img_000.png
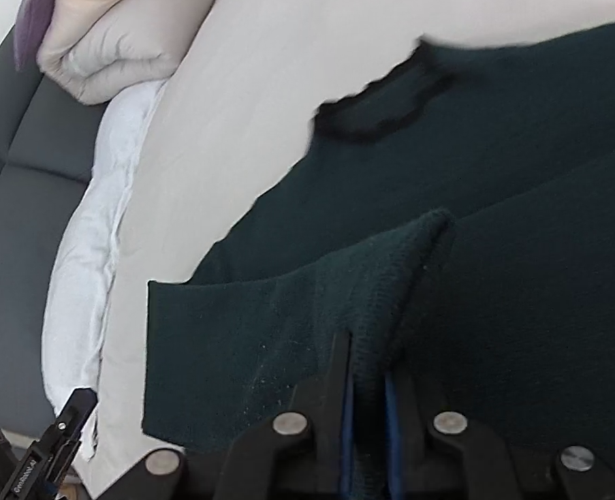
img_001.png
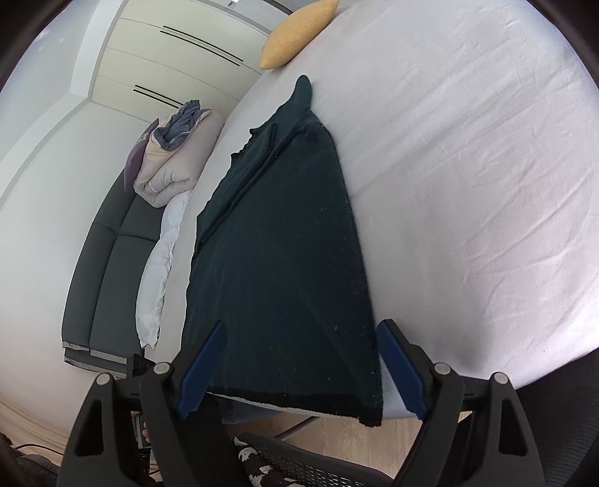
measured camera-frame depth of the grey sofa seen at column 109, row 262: 117.6 cm
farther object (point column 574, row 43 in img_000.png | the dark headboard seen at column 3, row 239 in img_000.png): The dark headboard seen at column 3, row 239 in img_000.png
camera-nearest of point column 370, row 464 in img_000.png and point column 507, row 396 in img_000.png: Point column 370, row 464 in img_000.png
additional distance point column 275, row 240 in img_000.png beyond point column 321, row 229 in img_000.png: 4.4 cm
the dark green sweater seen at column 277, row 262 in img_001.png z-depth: 21.9 cm
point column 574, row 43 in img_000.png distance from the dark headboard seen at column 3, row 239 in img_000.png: 145.2 cm
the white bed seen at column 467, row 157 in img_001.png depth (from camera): 9.7 cm
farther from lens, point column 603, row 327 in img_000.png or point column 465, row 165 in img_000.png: Point column 465, row 165 in img_000.png
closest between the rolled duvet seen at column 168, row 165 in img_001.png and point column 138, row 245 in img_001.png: The rolled duvet seen at column 168, row 165 in img_001.png
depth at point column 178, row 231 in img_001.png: 115.2 cm
